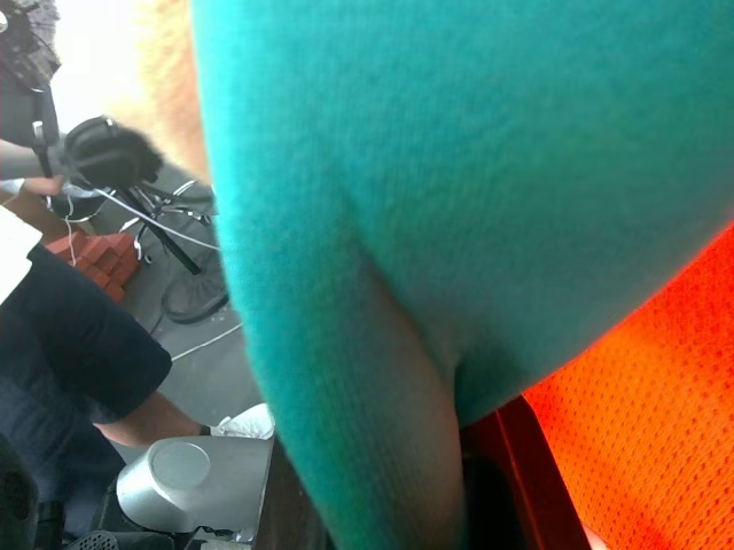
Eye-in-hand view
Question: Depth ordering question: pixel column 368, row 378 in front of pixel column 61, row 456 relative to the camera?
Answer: Yes

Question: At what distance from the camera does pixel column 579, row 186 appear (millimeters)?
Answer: 52 millimeters

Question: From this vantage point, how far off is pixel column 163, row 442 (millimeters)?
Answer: 404 millimeters

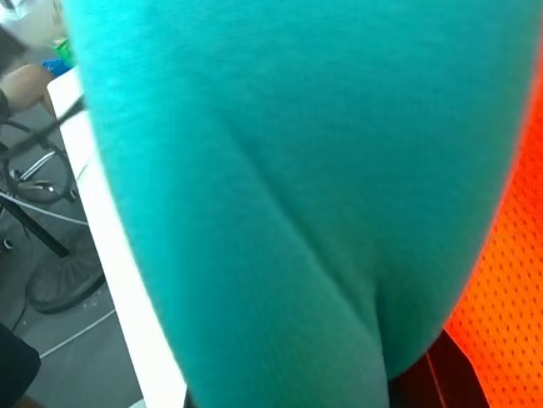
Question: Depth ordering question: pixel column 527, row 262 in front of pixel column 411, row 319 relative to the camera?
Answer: No

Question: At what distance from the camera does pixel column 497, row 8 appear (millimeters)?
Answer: 57 millimeters

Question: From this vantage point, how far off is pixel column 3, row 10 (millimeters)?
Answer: 272 millimeters

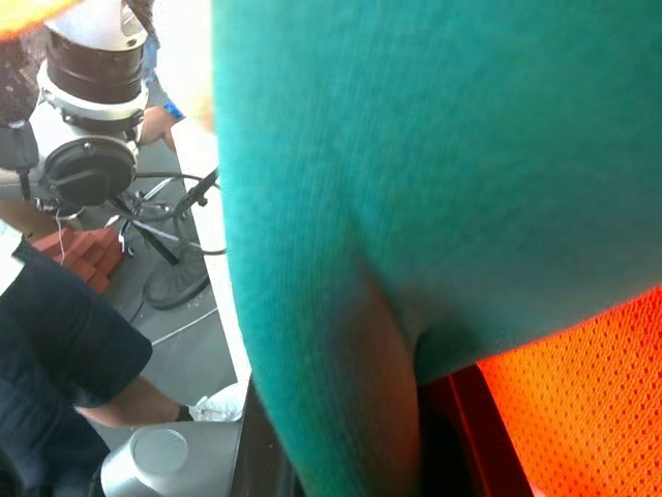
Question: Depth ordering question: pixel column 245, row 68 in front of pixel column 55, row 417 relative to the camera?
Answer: Yes

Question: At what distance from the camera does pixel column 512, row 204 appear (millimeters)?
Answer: 54 millimeters

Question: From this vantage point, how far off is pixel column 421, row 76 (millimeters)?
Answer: 49 millimeters

